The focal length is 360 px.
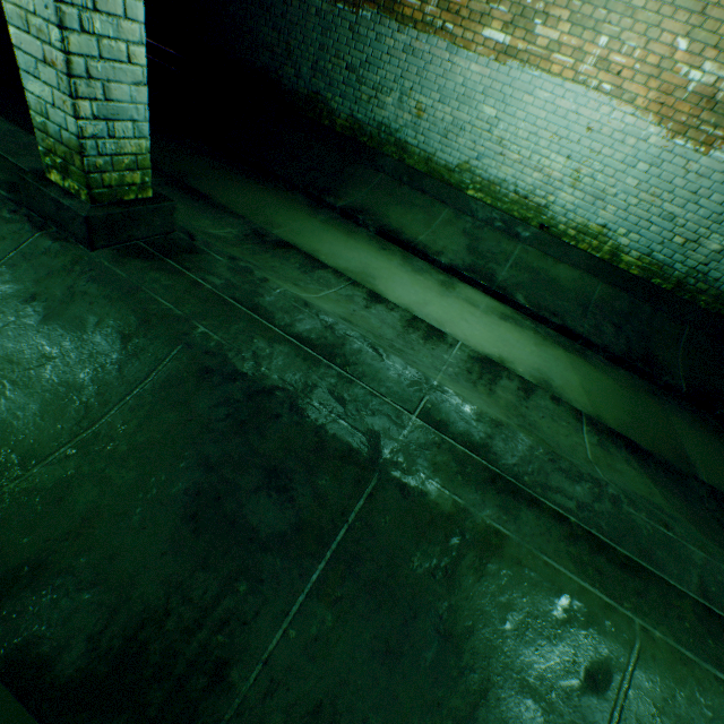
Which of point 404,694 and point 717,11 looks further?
point 717,11

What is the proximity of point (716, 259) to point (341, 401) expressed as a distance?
5.69m

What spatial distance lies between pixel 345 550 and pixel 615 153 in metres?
5.78

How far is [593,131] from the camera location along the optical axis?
4.70 m

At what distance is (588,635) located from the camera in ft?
4.93

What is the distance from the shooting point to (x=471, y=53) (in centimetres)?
489

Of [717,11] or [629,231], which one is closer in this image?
[717,11]

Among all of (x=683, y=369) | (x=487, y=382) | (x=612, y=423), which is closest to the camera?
(x=487, y=382)

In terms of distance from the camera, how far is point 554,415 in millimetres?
3068

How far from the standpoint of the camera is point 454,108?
5.28m

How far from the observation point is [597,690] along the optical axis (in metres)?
1.44

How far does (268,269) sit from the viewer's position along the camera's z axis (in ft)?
10.3

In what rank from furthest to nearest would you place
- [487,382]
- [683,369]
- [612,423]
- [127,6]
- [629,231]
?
[629,231]
[683,369]
[612,423]
[487,382]
[127,6]

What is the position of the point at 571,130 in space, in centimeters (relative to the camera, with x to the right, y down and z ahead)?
(278, -306, 479)

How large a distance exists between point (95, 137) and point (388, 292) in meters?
2.76

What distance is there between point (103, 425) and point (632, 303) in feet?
20.4

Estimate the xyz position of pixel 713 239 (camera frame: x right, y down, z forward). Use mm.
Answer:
(4507, -1575, 4645)

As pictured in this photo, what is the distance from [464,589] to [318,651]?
2.11 feet

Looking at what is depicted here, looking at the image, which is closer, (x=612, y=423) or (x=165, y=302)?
(x=165, y=302)

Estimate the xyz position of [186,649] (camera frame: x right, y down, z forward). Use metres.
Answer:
(-0.64, 1.04, 1.31)

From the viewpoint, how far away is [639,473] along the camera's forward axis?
282 cm

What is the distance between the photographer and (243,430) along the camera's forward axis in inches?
70.7

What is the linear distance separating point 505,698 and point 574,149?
232 inches
